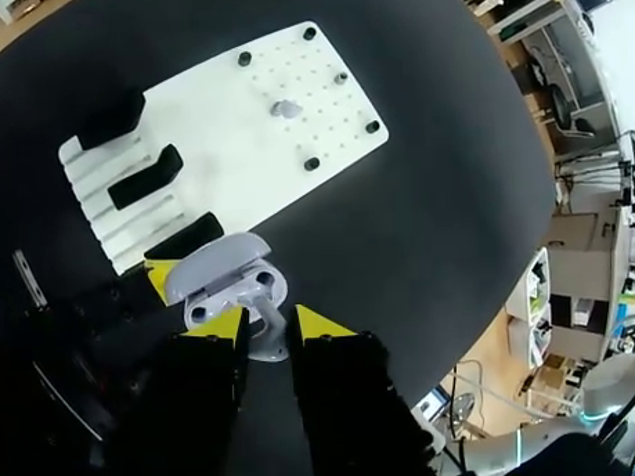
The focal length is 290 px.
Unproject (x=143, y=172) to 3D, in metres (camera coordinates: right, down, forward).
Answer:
(-0.134, -0.049, 0.193)

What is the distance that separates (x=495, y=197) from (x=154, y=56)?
1.534 ft

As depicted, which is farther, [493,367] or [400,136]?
[493,367]

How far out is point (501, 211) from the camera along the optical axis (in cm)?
38.2

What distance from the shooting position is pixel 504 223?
0.386m

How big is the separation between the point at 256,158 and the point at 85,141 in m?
0.151

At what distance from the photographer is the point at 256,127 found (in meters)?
0.243

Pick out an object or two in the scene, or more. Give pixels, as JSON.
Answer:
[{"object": "open earbud case", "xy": [223, 280]}]

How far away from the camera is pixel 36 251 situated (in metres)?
0.177

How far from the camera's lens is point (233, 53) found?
230 mm

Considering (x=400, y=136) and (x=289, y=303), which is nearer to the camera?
(x=289, y=303)

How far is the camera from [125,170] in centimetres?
20.3

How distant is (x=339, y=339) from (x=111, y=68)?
0.294 m

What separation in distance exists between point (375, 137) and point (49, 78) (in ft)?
1.158

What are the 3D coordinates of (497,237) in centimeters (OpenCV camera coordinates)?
(27.0, 0.7, 37.9)

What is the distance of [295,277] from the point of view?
10.61 inches

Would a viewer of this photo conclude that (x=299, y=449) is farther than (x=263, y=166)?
Yes

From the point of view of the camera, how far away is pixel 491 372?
4.971 ft
